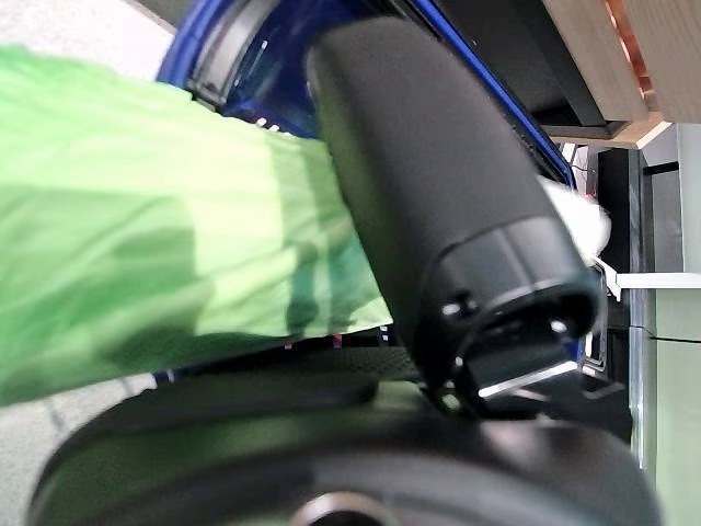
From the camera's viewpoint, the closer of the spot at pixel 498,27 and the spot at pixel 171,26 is the spot at pixel 498,27.
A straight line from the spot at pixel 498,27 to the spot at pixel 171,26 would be 412 millimeters long.
